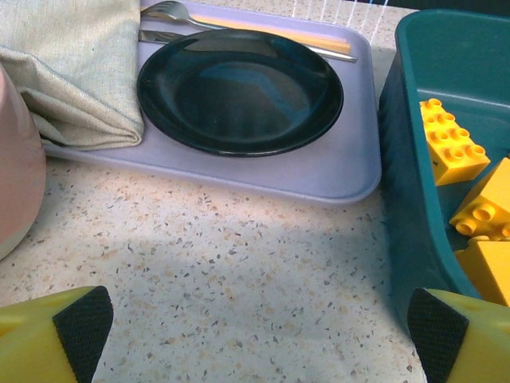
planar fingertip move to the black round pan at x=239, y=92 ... 0.7 inches to the left, 1.3 inches up
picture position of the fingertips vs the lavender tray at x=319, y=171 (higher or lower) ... lower
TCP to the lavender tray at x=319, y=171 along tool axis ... 4.8 inches
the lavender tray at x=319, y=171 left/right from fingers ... 1.5 inches to the right
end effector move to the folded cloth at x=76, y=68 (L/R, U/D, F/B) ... 5.5 inches to the left, 2.0 inches up, 7.0 inches forward
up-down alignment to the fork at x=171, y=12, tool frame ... 3.6 inches up
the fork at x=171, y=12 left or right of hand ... left
